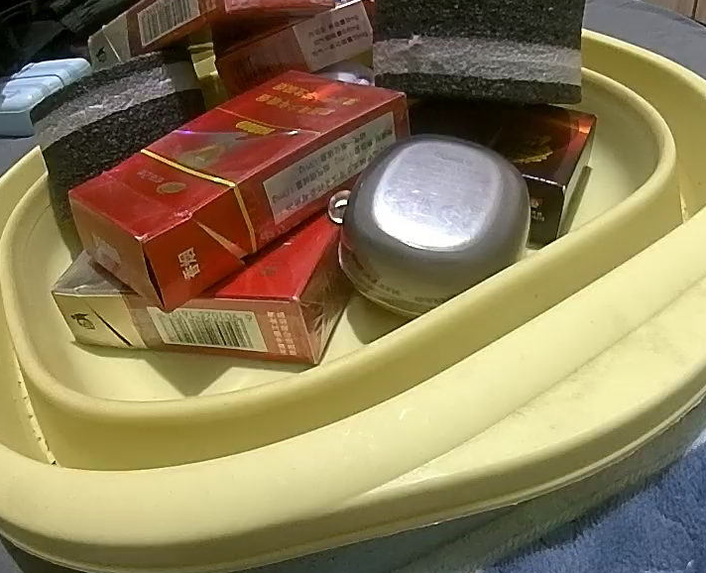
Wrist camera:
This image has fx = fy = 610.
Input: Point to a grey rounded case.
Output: [437, 223]
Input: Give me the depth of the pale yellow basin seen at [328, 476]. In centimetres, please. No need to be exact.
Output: 9cm.
